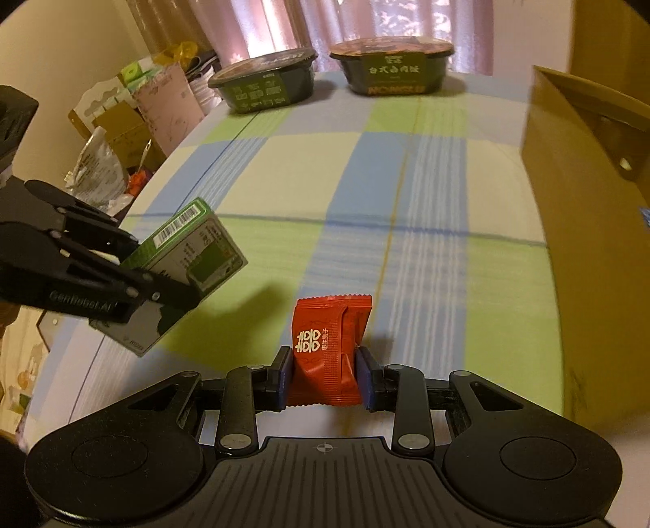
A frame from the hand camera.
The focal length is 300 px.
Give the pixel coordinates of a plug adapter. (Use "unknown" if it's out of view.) unknown
distance from camera to the spot at pixel 445,60? Give it in cm. 36.1 cm
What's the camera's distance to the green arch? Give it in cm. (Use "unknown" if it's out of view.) unknown
What's the distance from my viewpoint to the spot at pixel 374,394? Give it in cm. 9.0 cm
